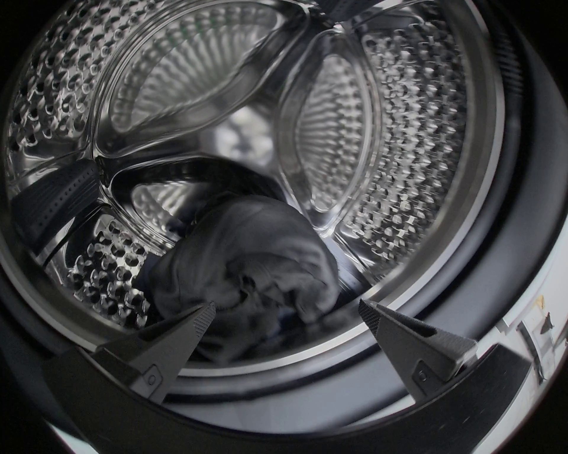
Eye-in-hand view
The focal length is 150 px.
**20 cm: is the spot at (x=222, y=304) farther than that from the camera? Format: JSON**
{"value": false}

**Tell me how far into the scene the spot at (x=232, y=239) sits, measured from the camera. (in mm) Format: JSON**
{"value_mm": 134}

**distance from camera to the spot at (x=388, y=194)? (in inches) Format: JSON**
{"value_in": 9.7}

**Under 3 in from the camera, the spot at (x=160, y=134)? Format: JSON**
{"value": false}

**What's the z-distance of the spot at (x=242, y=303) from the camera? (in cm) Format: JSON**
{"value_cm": 12.2}

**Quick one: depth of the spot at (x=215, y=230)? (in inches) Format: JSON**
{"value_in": 5.4}

